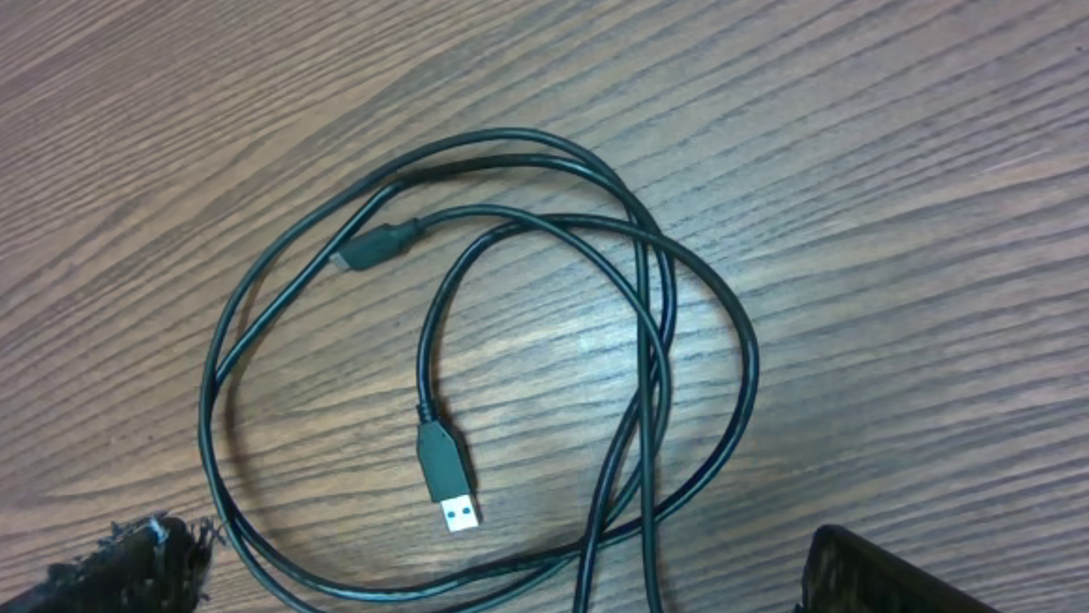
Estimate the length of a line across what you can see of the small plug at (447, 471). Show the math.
True size ≈ 4.1 cm
Edges: (432, 420), (464, 530)
Size in pixels = sqrt((464 - 432)^2 + (530 - 420)^2) = 115 px
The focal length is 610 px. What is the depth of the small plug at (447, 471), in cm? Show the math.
Depth = focal length * true size / size in pixels = 610 * 4.1 / 115 = 21.7 cm
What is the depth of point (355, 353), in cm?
24.1
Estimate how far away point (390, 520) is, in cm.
23.0
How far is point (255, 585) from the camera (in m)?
0.243
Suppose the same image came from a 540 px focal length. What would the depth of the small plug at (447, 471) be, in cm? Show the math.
Depth = focal length * true size / size in pixels = 540 * 4.1 / 115 = 19.3 cm
